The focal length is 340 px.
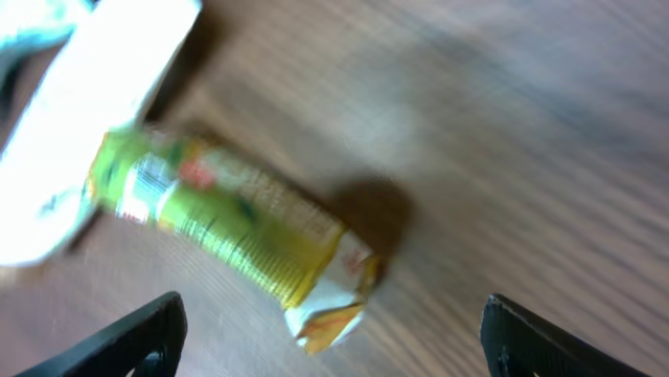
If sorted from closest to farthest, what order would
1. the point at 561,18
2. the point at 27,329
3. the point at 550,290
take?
1. the point at 561,18
2. the point at 550,290
3. the point at 27,329

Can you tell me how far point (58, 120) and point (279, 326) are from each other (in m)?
0.166

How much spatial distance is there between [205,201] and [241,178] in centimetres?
2.0

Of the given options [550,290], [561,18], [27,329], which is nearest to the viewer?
[561,18]

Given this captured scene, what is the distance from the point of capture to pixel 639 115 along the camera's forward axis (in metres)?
0.133

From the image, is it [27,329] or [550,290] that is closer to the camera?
[550,290]

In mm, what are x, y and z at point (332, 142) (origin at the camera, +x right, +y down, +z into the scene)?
(1, -22, 171)

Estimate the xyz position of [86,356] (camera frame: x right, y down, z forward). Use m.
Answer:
(-0.044, 0.030, 0.060)

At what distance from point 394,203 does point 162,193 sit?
10.6 cm

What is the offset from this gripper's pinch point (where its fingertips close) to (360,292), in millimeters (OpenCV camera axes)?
(13, 11, 54)

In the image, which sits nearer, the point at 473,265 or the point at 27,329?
the point at 473,265

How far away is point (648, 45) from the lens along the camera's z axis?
0.128 metres

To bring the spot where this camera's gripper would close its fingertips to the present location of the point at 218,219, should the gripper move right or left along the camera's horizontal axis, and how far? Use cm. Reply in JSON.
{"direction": "left", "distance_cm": 4.6}

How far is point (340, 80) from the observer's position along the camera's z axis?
0.536ft

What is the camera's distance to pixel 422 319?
0.179 metres

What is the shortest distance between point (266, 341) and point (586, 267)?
179mm

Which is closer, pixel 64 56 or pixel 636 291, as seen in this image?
pixel 636 291

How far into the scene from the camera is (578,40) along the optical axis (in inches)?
5.26

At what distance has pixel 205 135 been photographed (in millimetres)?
191

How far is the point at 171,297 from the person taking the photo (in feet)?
0.291

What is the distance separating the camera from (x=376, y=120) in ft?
0.534

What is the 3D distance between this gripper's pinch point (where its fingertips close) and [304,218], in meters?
0.063

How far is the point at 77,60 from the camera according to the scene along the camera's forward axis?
17.5cm

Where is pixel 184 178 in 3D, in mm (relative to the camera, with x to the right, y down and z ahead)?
(-63, -4, 144)

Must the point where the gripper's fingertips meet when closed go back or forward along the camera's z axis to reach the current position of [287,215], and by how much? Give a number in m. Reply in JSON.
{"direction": "forward", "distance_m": 0.055}

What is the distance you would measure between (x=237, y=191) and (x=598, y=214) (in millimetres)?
157

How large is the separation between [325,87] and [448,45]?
0.059 m
